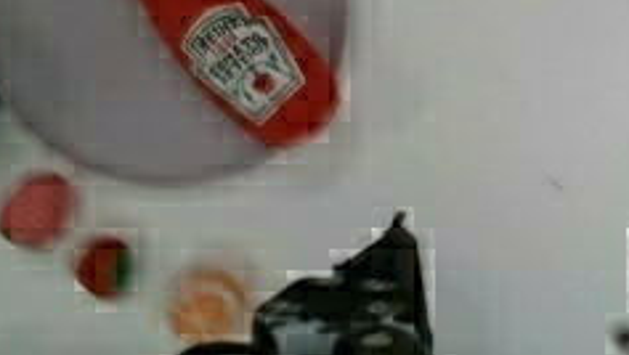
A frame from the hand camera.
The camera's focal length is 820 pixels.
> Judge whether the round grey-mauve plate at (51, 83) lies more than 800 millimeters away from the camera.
Nope
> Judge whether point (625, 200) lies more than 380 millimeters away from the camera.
Yep
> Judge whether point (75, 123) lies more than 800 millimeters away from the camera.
Nope
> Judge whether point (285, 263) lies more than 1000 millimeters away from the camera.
Nope
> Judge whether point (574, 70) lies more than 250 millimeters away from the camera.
Yep
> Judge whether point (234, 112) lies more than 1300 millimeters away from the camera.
Nope
